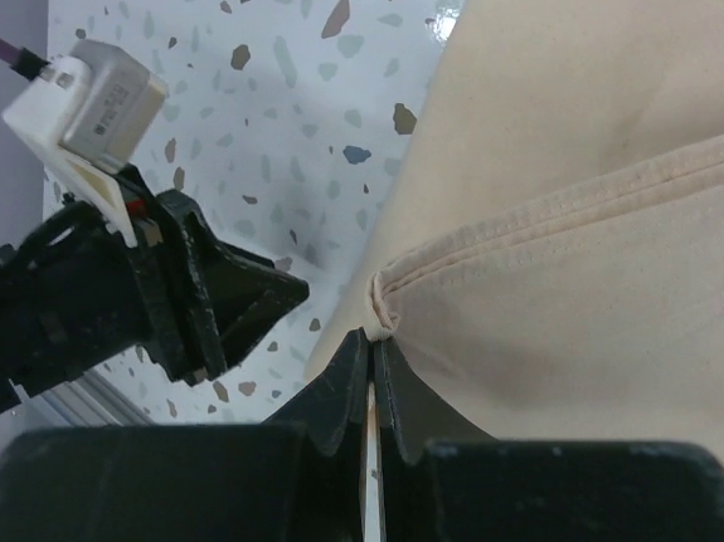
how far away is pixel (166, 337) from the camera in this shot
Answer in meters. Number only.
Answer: 0.232
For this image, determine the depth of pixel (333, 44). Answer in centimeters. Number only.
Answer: 29.9
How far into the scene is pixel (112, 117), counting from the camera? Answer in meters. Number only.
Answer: 0.188
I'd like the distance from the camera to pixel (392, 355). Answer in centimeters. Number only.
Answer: 11.9
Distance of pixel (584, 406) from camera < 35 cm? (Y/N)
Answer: Y
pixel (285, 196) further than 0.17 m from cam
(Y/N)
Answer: Y
